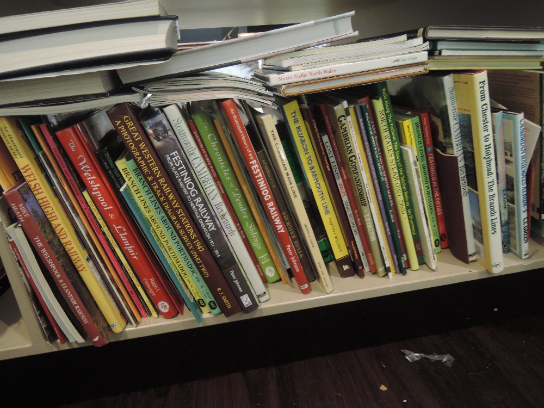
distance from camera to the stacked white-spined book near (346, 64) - 51.4 centimetres
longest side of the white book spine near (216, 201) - 27.7 centimetres
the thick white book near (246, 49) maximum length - 29.4 centimetres
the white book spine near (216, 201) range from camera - 54.3 centimetres
